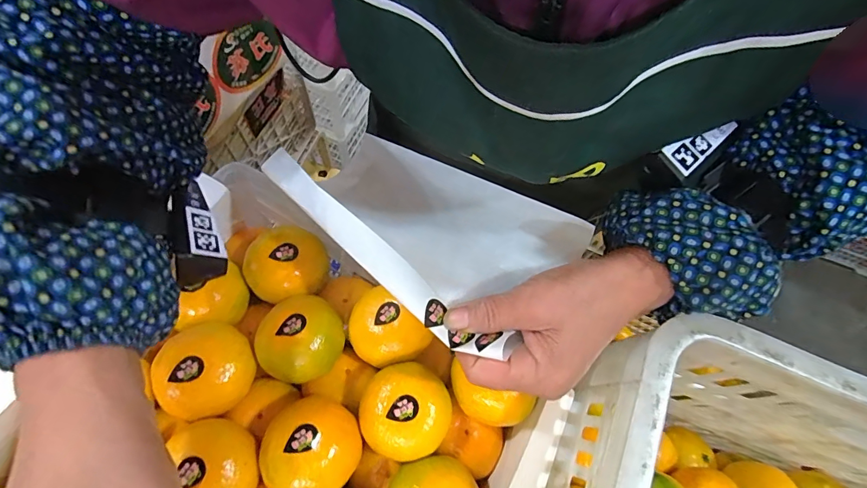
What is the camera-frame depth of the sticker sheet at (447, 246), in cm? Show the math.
Edge pixels: (272, 154), (555, 268)
Actual size parallel to the image plane ≈ 23.7 cm
Apparent size = √((555 - 272)² + (268 - 154)²) = 305 px
Focal length ≈ 420 px
Distance = focal length × actual size / apparent size = 420 × 23.7 / 305 = 32.6 cm
